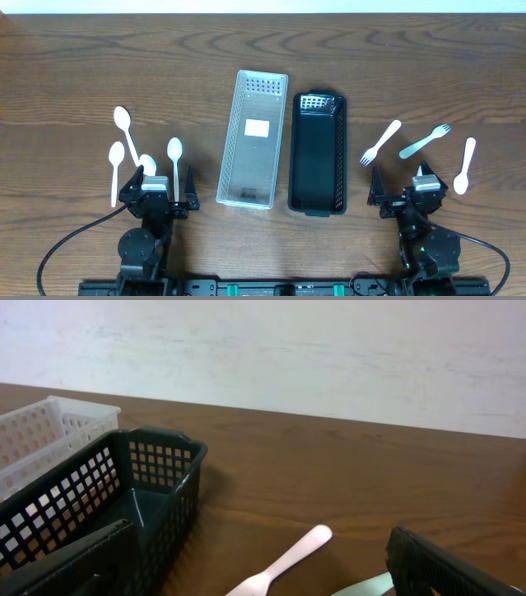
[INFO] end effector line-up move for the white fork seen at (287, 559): 27 mm to the right, 154 mm down
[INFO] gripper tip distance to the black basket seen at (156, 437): 252 mm
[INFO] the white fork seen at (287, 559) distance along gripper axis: 135 mm
